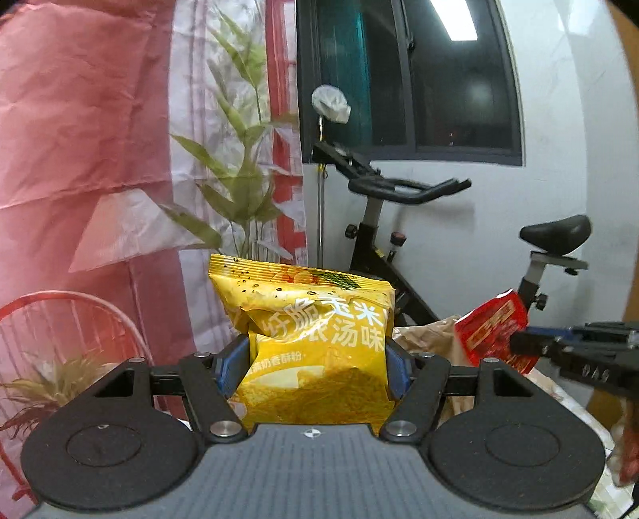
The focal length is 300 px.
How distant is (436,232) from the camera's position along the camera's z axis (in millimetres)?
1120

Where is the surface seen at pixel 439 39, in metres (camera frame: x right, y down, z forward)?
(0.576, -1.045, 0.949)

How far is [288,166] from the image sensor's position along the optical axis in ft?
2.41

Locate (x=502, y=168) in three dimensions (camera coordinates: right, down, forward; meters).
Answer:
(0.702, -0.378, 0.889)

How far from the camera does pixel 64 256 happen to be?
355mm

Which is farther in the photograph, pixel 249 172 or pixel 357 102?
pixel 357 102

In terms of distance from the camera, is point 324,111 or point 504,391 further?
point 324,111

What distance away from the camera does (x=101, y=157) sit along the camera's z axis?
377mm

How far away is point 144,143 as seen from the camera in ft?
1.43

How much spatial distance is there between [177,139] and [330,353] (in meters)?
0.54

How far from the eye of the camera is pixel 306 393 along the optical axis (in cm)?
11.4

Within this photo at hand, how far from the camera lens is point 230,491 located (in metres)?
0.04

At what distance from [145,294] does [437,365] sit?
53.2cm

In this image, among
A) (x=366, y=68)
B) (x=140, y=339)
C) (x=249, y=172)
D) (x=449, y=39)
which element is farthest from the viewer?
(x=366, y=68)

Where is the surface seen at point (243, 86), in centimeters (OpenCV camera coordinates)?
(-15.8, -42.5, 58.1)

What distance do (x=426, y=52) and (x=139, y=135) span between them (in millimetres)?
1257

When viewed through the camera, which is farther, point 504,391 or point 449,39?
point 449,39

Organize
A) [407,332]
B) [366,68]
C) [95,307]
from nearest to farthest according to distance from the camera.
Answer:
[407,332] < [95,307] < [366,68]

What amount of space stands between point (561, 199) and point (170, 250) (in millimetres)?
1213

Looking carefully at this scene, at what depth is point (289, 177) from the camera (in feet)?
2.44

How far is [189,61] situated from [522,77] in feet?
3.64

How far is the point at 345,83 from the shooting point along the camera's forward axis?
135.2 centimetres

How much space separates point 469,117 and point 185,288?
48.09 inches
